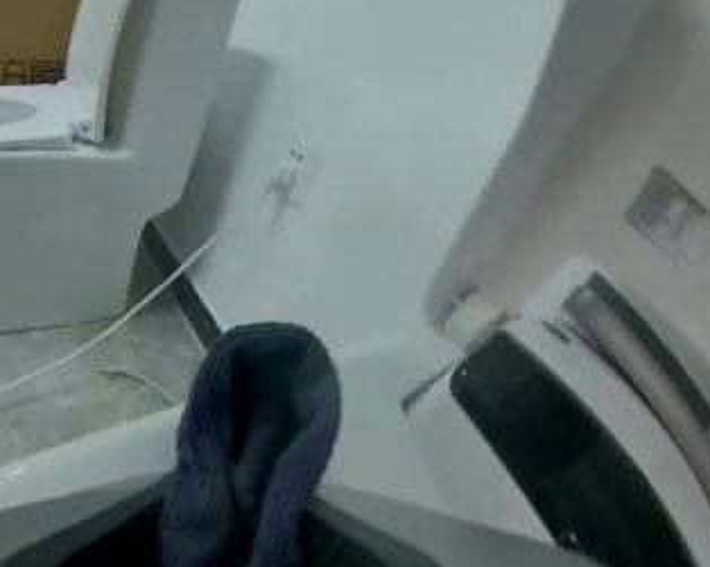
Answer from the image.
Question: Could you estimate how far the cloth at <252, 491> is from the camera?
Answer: ~0.084 m

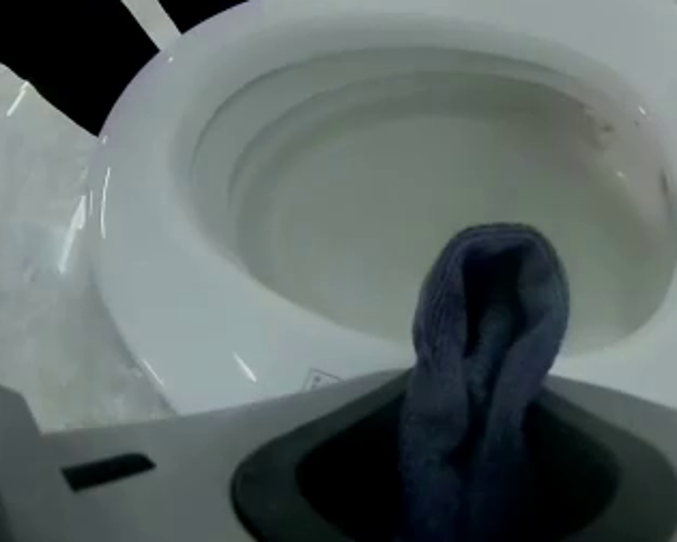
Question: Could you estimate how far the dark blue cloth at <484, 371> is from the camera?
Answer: ~0.088 m

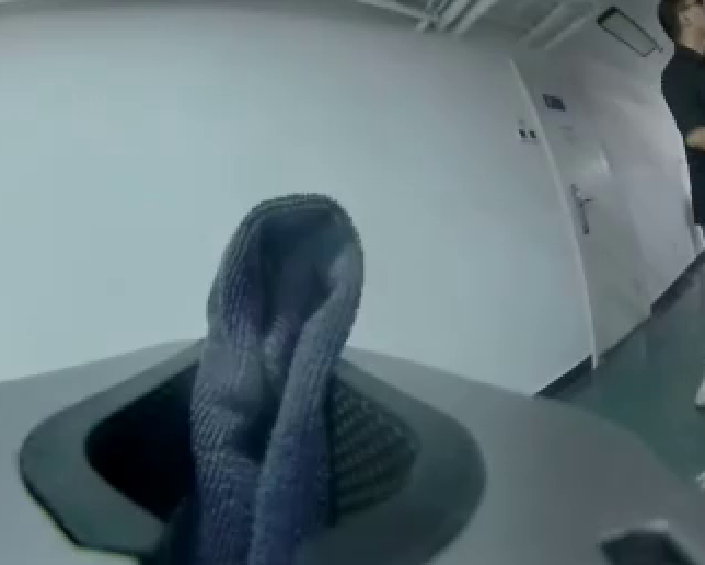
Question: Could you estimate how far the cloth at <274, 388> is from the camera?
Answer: ~0.095 m

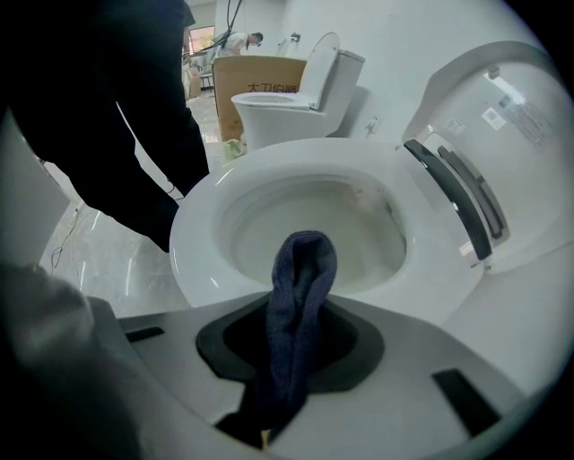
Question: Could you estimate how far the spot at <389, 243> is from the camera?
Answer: ~0.311 m

